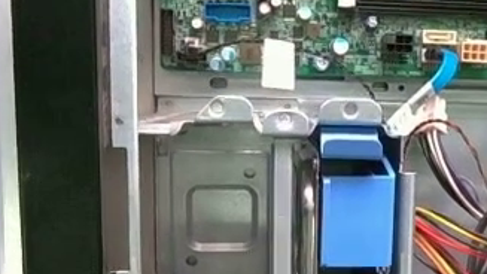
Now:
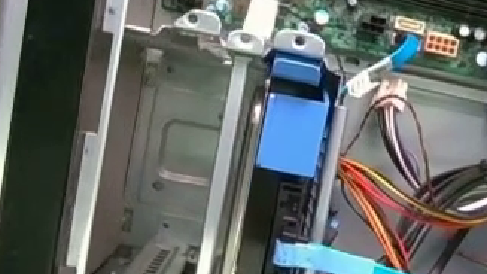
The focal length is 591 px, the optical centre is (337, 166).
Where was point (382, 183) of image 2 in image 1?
[444, 225]
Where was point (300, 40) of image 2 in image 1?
[350, 109]
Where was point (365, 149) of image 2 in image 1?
hidden
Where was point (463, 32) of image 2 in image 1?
out of view
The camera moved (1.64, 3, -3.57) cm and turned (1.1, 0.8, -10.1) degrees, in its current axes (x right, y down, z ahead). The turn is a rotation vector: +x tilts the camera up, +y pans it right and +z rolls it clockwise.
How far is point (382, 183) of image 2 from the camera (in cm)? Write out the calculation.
Match in image 1: (444, 225)
Lens distortion: small
Corrected for the turn = (444, 225) rotated by (-1.1, -0.8, 10.1) degrees = (423, 253)
Shift in y = 253 - 183 = 70 px
Pixels from centre = 253 - 166 = 87 px
Depth = (focal length × move down - pixels from centre × move ahead) / shift = (591 × 3 - 87 × (-3.57)) / 70 = (1773 - (-310.59)) / 70 = 2083.59 / 70 = 29.8 cm
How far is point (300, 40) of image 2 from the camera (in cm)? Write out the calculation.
Match in image 1: (350, 109)
Lens distortion: small
Corrected for the turn = (350, 109) rotated by (-1.1, -0.8, 10.1) degrees = (351, 123)
Shift in y = 123 - 40 = 83 px
Pixels from centre = 123 - 166 = -43 px
Depth = (focal length × move down - pixels from centre × move ahead) / shift = (591 × 3 - (-43) × (-3.57)) / 83 = (1773 - 153.51) / 83 = 1619.49 / 83 = 19.5 cm
